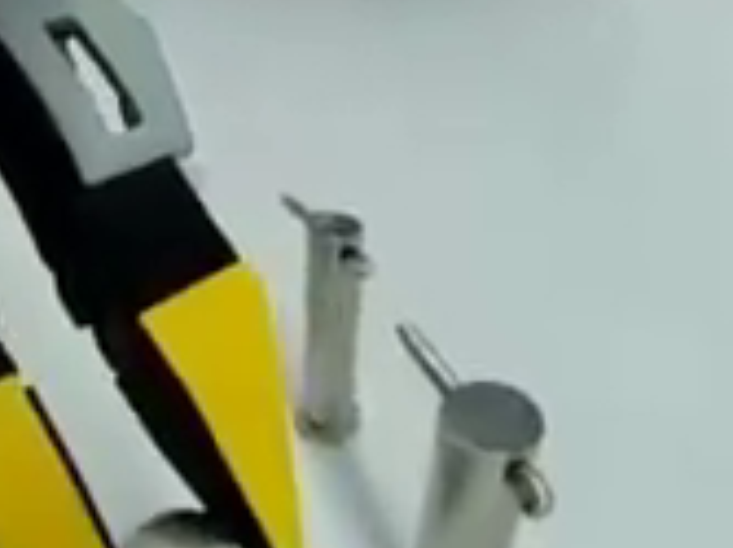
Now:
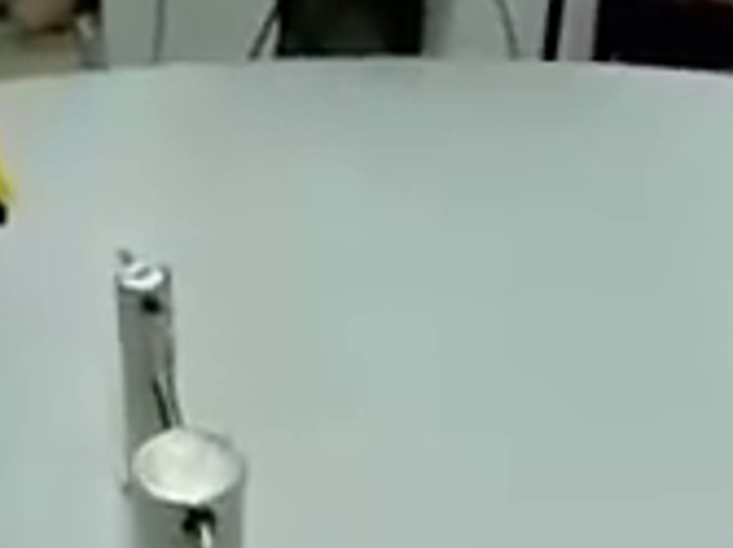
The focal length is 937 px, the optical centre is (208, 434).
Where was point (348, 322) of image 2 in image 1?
[437, 245]
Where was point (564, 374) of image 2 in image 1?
[646, 283]
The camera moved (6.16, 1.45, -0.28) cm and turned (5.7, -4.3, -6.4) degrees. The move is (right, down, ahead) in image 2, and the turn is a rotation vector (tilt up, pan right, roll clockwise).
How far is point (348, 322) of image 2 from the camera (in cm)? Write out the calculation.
In image 1: (437, 245)
Lens distortion: too large to triangulate
Depth by eye ≈ 32.1 cm
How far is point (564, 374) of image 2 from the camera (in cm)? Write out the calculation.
In image 1: (646, 283)
Lens distortion: too large to triangulate
Depth by eye ≈ 29.3 cm
